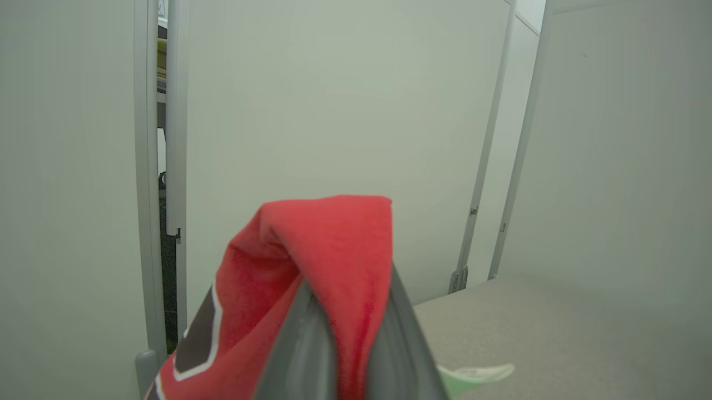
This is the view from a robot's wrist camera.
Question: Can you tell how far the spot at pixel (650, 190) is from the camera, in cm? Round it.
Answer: 68

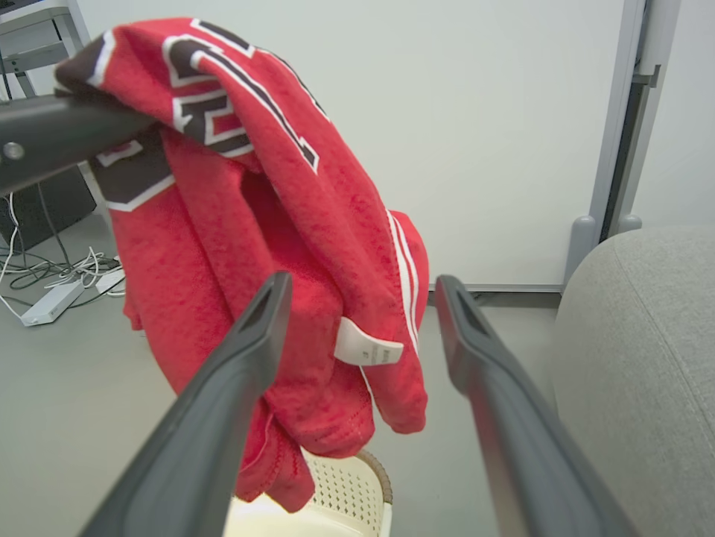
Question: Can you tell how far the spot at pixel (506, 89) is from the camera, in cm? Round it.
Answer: 60

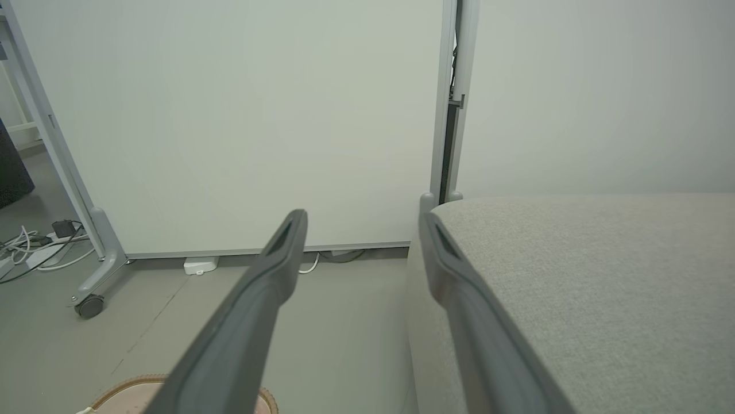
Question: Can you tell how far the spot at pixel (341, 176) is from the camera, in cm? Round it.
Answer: 75

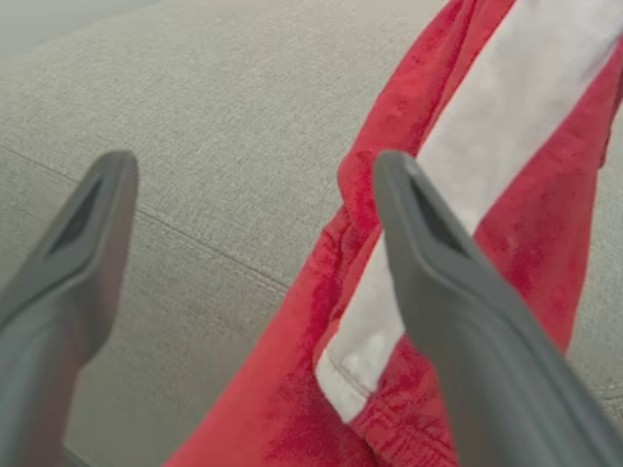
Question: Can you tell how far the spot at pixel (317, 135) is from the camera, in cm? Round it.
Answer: 40

